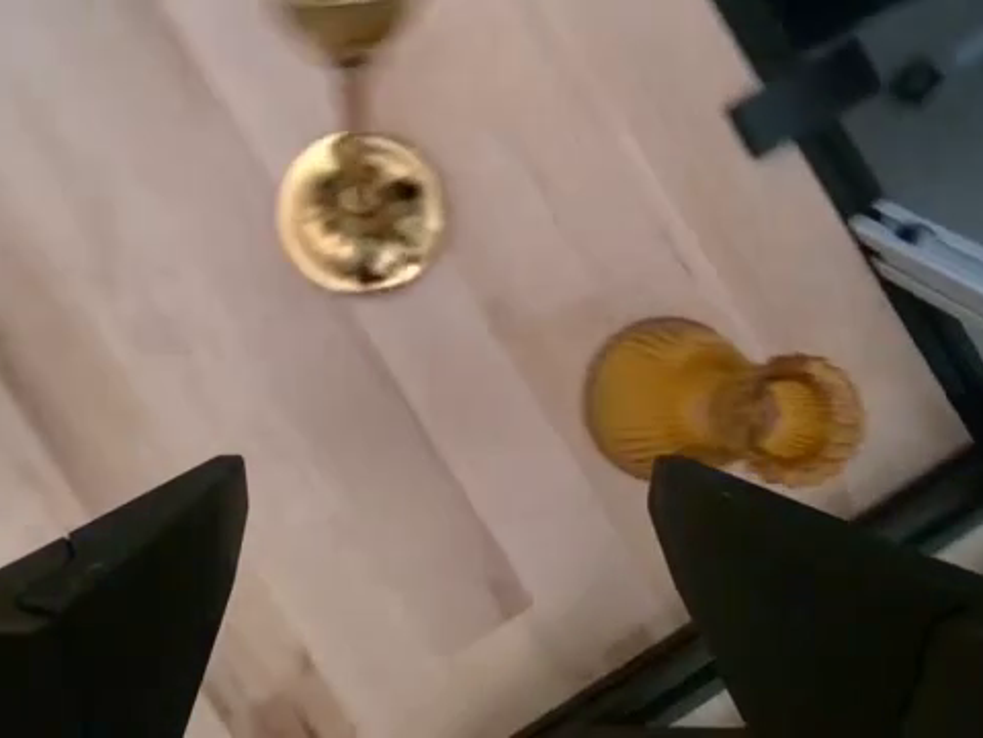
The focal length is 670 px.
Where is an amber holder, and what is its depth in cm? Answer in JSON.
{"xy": [717, 400], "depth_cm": 21.2}
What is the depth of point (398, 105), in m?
0.278
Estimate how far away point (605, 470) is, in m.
0.283
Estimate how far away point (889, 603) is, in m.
0.062
